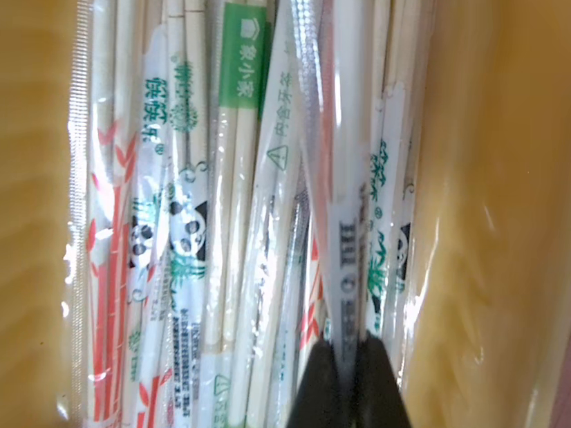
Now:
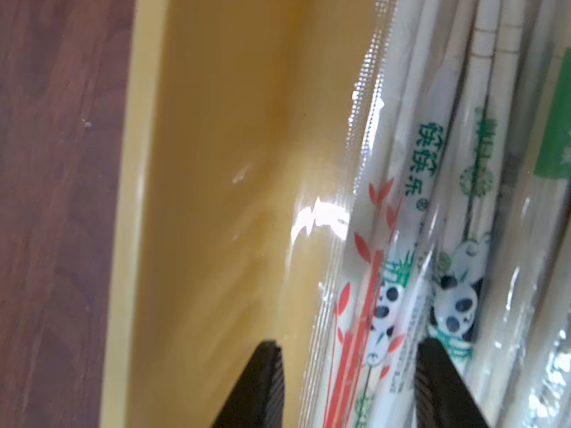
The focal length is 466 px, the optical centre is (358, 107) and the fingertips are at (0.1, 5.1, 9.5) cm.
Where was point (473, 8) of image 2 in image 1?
out of view
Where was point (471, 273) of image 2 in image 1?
[194, 197]
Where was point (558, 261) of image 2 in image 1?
[255, 178]
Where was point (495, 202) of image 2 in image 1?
[205, 135]
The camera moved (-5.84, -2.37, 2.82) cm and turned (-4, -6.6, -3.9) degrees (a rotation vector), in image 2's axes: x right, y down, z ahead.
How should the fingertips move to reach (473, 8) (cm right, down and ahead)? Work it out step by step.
Same point in image 1: out of view, so can't triangulate
Estimated depth ~ 10.6 cm
Right of the camera ~ 2.6 cm
Down from the camera ~ -2.1 cm
From the fingertips = (right, down, depth) - fingertips = (2.6, -2.1, 10.6) - (0.1, 5.1, 9.5) = (2.5, -7.2, 1.1) cm
Between the fingers? no
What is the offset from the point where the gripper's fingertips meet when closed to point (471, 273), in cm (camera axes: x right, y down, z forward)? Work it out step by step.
Same point in image 1: (194, 197)
Lens distortion: small
Without the rotation = (194, 197) rotated by (4, 6.6, 3.9) degrees = (249, 152)
Shift in x = 249 - 471 = -222 px
Pixels from centre = 249 - 358 = -109 px
Depth = (focal length * move right - pixels from centre * move ahead) / shift = (466 * (-5.84) - (-109) * 2.82) / (-222) = (-2721.44 - (-307.38)) / (-222) = -2414.06 / (-222) = 10.9 cm
Right of the camera ~ 2.7 cm
Down from the camera ~ 3.6 cm
From the fingertips = (right, down, depth) - fingertips = (2.7, 3.6, 10.9) - (0.1, 5.1, 9.5) = (2.6, -1.5, 1.4) cm
Between the fingers? no
